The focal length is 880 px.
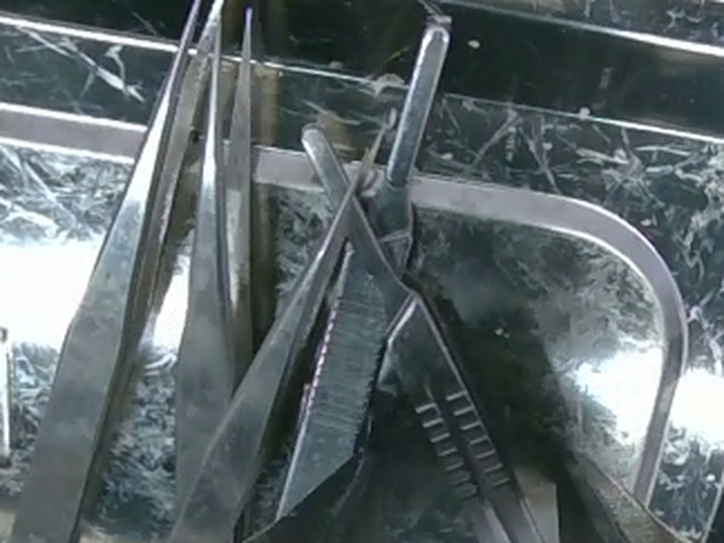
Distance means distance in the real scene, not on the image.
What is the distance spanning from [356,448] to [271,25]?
0.222 feet

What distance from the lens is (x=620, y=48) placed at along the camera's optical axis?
127 millimetres

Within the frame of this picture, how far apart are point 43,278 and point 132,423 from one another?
27 millimetres

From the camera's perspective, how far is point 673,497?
147 millimetres

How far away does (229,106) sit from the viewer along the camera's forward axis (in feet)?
0.445

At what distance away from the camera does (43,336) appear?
148 millimetres

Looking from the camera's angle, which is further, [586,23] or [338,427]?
[338,427]

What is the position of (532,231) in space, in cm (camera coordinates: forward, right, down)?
(13.6, 2.7, -0.6)

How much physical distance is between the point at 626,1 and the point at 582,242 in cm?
3.6

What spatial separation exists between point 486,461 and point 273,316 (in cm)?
4.3

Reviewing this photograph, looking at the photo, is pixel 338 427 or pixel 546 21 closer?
pixel 546 21

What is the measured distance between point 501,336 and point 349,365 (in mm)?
25

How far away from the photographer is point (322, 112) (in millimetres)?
134

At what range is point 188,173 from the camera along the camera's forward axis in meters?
0.138

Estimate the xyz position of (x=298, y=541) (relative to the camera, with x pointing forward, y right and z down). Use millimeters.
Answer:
(100, -7, 31)

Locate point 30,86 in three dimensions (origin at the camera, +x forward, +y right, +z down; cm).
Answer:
(13.7, -4.7, -2.6)

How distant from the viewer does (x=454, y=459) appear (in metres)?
0.148

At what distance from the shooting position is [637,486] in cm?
14.7

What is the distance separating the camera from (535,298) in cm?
13.9
